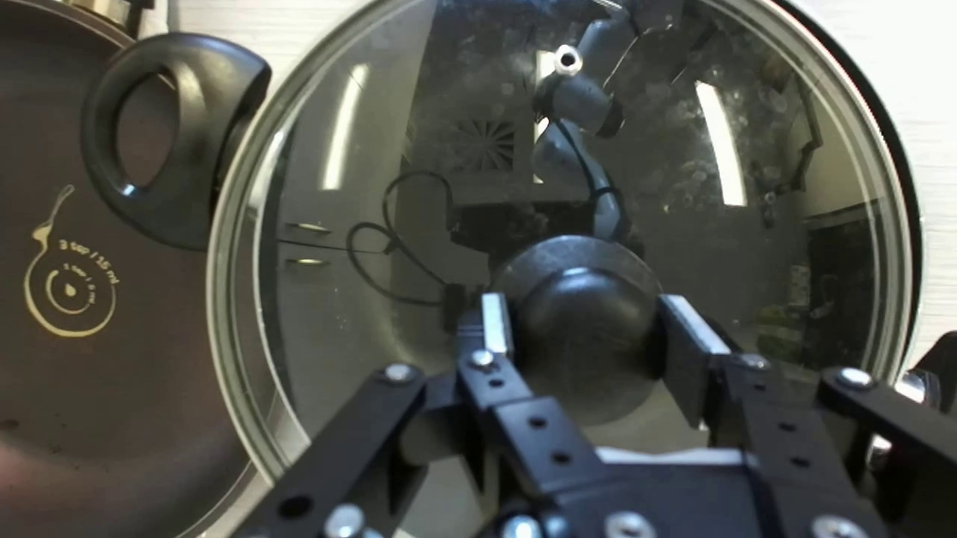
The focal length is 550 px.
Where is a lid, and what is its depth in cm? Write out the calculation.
Location: (480, 128)
Edges: (214, 257), (886, 148)
Apparent span = √((886 − 214)² + (257 − 148)²) = 681 px
Physical span ≈ 25.6 cm
Depth = focal length × physical span / apparent span = 550 × 25.6 / 681 = 20.7 cm
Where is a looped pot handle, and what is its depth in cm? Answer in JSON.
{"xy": [217, 73], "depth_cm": 20.3}
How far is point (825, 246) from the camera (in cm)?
21.6
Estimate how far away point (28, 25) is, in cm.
26.8
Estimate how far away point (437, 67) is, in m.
0.202
